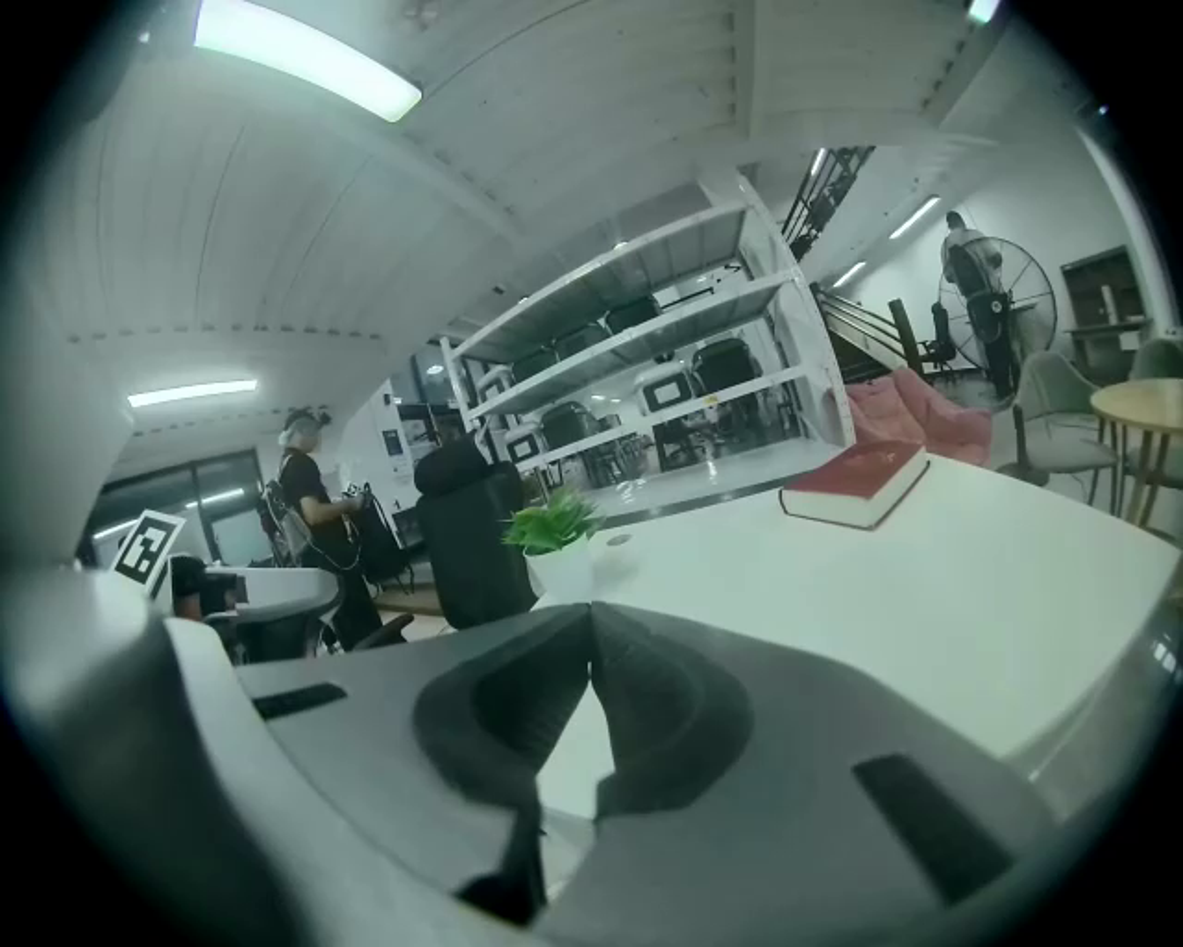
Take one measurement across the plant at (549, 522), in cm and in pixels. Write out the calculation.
True size ≈ 14.3 cm
Opposite edges: (504, 543), (592, 504)
Size in the image = √((592 - 504)² + (543 - 504)²) = 96 px
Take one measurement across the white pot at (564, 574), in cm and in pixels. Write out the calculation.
True size ≈ 8.5 cm
Opposite edges: (540, 584), (591, 566)
Size in the image = √((591 - 540)² + (584 - 566)²) = 54 px
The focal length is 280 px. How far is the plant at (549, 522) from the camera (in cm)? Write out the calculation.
Distance = focal length × true size / size in the image = 280 × 14.3 / 96 = 41.7 cm
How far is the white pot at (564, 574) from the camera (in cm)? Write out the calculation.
Distance = focal length × true size / size in the image = 280 × 8.5 / 54 = 44.1 cm
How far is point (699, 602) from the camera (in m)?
0.315
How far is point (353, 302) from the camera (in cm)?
177.8
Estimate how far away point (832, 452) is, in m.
1.065
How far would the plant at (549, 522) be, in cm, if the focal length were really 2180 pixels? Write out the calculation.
Distance = focal length × true size / size in the image = 2180 × 14.3 / 96 = 324.7 cm
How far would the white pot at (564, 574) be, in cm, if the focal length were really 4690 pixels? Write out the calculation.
Distance = focal length × true size / size in the image = 4690 × 8.5 / 54 = 738.2 cm
